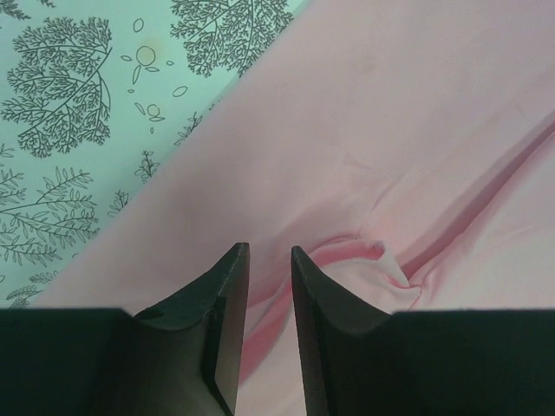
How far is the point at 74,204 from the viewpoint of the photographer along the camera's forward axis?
0.179 m

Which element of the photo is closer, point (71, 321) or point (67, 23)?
point (71, 321)

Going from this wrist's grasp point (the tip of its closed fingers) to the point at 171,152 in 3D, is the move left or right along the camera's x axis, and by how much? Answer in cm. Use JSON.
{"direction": "left", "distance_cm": 5.0}

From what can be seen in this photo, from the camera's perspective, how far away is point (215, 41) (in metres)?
0.163

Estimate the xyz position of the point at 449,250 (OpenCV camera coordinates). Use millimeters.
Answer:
(104, 23, 196)

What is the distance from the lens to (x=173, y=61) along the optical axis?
0.164 metres

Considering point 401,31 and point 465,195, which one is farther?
point 465,195

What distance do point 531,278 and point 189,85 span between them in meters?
0.227

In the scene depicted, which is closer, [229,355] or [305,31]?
[229,355]

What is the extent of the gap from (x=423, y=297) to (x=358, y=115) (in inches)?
4.49

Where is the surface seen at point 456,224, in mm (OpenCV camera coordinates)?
(106, 7, 193)

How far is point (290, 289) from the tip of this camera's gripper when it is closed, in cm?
3.5

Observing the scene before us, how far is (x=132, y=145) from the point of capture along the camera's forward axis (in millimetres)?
173

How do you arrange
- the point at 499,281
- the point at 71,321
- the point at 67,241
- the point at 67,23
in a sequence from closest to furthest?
the point at 71,321 → the point at 67,23 → the point at 67,241 → the point at 499,281

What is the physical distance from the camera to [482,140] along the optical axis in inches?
7.14

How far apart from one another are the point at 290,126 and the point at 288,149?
0.012 meters

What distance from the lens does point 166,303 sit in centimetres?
8.3

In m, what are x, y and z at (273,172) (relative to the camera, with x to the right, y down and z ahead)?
(0.002, -0.020, 0.179)

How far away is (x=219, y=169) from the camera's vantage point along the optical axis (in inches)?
6.97

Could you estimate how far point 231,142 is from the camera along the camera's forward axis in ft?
0.569

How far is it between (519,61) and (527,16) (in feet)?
0.067

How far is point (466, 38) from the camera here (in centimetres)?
16.7

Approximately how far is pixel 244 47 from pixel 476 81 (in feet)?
0.394

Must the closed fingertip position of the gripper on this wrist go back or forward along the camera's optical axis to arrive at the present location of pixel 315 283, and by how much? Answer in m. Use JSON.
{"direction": "back", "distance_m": 0.052}

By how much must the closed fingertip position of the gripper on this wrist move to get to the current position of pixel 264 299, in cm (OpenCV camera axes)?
(-0.2, 2.8, 2.7)

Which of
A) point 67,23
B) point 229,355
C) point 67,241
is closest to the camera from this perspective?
point 229,355

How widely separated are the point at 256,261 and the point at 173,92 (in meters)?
0.096
